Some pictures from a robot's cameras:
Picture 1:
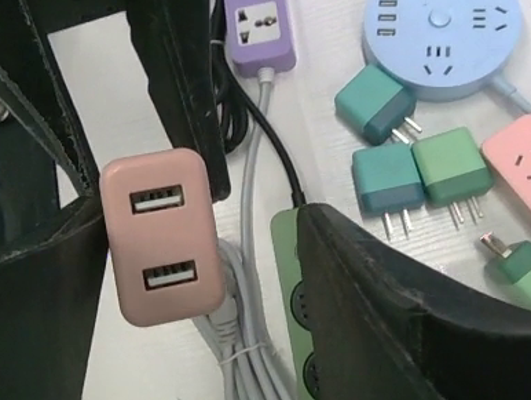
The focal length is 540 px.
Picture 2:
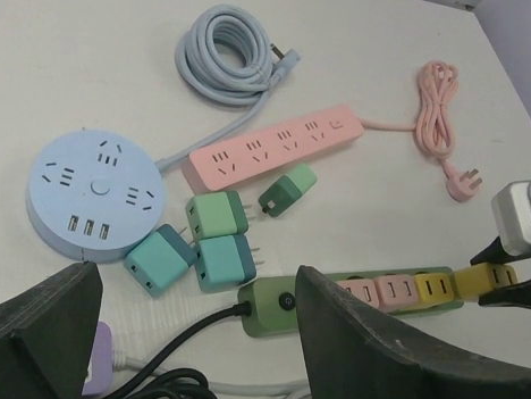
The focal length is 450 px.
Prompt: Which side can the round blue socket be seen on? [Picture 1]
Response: right

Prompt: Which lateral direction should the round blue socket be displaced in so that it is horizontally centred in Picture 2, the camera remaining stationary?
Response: right

